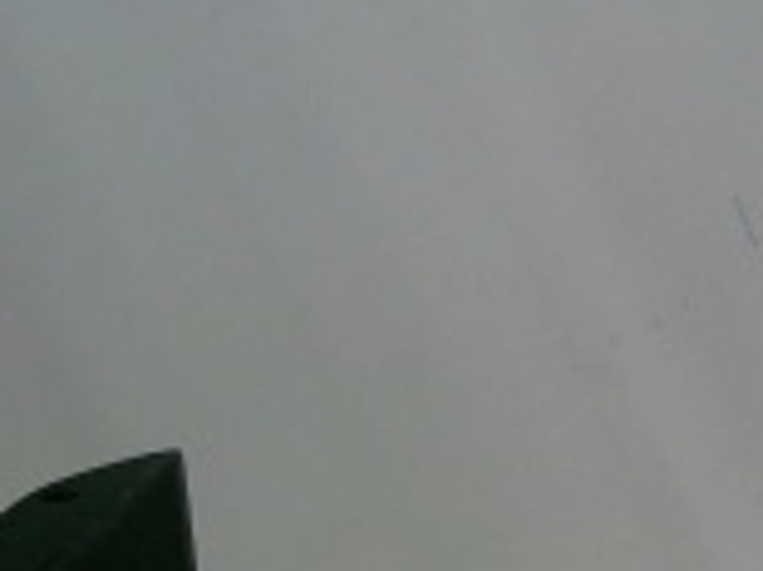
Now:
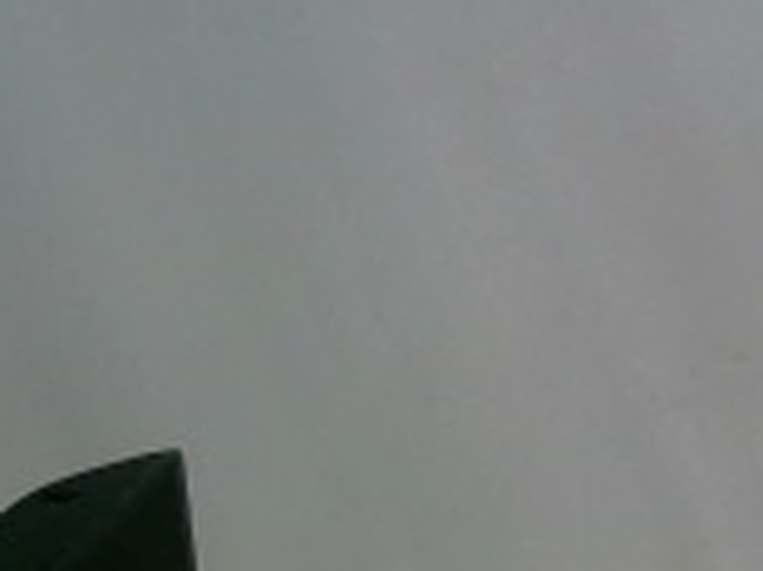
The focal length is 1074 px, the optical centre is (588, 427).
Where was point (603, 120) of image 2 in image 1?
[514, 97]
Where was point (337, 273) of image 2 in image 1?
[265, 258]
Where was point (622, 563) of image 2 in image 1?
[556, 528]
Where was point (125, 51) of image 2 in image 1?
[50, 54]
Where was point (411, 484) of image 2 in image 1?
[347, 461]
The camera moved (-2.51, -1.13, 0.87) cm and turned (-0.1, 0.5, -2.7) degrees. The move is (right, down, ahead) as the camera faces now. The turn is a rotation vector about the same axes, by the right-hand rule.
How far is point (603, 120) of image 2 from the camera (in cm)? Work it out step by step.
In image 1: (514, 97)
Lens distortion: small
With the camera's turn undone = (514, 97) rotated by (0.1, -0.5, 2.7) degrees = (520, 91)
Shift in x = 520 - 603 = -83 px
Pixels from centre = 520 - 588 = -68 px
Depth = (focal length * move right - pixels from centre * move ahead) / shift = (1074 * (-2.51) - (-68) * 0.87) / (-83) = (-2695.74 - (-59.16)) / (-83) = -2636.58 / (-83) = 31.8 cm
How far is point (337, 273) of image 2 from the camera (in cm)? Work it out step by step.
In image 1: (265, 258)
Lens distortion: small
With the camera's turn undone = (265, 258) rotated by (0.1, -0.5, 2.7) degrees = (263, 240)
Shift in x = 263 - 337 = -74 px
Pixels from centre = 263 - 588 = -325 px
Depth = (focal length * move right - pixels from centre * move ahead) / shift = (1074 * (-2.51) - (-325) * 0.87) / (-74) = (-2695.74 - (-282.75)) / (-74) = -2412.99 / (-74) = 32.6 cm
